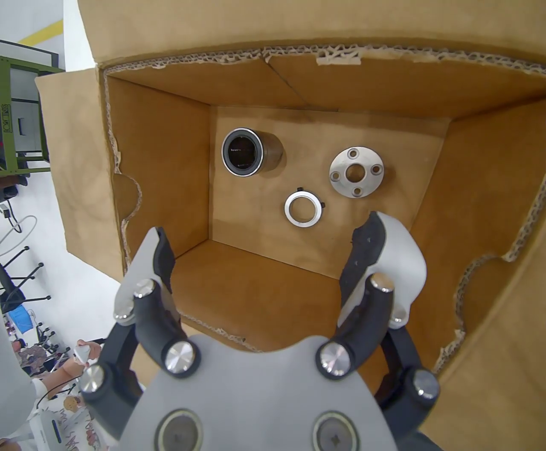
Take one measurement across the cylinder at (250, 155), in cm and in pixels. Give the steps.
Physical size ≈ 4.8 cm
Opposite edges: (246, 176), (256, 130)
Size in the image = √((256 − 246)² + (176 − 130)²) = 47 px
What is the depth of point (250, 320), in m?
0.208
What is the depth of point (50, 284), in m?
2.284
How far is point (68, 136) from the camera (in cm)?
20.0
